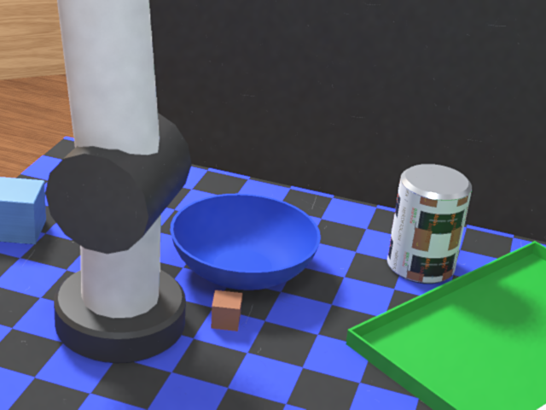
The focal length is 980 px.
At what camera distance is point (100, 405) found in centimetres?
84.5

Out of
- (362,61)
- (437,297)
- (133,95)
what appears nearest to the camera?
(133,95)

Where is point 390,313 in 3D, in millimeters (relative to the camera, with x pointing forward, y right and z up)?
(973, 116, -107)

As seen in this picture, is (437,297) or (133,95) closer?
(133,95)

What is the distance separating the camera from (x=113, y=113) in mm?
799

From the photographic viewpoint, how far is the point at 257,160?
1381 mm

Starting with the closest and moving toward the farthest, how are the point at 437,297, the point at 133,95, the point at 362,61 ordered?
1. the point at 133,95
2. the point at 437,297
3. the point at 362,61

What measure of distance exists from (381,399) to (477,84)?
0.505m

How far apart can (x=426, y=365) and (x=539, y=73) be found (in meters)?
0.456

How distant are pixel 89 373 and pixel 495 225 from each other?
649 mm

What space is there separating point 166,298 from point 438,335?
26.9 centimetres

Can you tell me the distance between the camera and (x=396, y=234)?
3.429 ft

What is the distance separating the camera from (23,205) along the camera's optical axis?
1.031 m

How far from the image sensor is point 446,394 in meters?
0.892

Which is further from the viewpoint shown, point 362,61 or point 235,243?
point 362,61

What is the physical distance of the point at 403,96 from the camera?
1.272m

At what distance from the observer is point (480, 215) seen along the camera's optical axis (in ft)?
4.321

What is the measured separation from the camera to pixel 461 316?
1.000 metres

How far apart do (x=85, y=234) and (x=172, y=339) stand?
0.466ft

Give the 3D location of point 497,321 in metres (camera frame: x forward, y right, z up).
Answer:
(0.998, 0.228, -0.118)

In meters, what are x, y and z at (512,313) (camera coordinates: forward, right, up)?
(1.012, 0.246, -0.112)

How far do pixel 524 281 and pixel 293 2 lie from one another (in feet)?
1.519
